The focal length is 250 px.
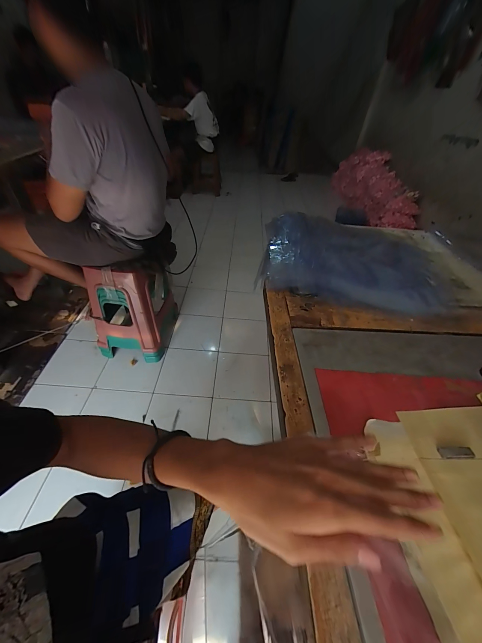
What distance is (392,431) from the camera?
30.1 cm

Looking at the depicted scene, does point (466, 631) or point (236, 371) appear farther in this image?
point (236, 371)

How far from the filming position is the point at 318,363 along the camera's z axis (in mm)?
372

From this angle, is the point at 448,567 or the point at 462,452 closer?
the point at 448,567

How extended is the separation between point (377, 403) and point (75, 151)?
1021 millimetres

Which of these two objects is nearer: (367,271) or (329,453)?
(329,453)

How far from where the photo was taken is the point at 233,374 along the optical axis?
1.409 m

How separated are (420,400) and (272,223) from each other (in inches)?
20.25

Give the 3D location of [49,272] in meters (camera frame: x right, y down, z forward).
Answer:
(-0.879, -0.223, 1.159)

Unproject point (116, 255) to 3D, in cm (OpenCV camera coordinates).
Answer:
(-52.4, -27.6, 105.8)

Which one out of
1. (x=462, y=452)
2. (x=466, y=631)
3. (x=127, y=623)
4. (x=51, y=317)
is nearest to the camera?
(x=466, y=631)

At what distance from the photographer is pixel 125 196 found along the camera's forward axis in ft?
3.096

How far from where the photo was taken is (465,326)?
465 millimetres

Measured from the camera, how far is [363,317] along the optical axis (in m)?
0.462

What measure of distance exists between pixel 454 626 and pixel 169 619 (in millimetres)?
795

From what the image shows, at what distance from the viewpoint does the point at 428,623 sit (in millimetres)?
194

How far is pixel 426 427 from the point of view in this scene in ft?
1.016

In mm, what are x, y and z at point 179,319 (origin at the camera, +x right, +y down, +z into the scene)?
(-408, -16, 1662)

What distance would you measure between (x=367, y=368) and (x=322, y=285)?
0.179m

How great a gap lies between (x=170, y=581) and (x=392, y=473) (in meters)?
0.454

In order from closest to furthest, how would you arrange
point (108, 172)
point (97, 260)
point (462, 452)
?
point (462, 452) → point (108, 172) → point (97, 260)

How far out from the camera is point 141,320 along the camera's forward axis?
4.071ft

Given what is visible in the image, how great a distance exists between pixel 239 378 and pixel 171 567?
962 mm
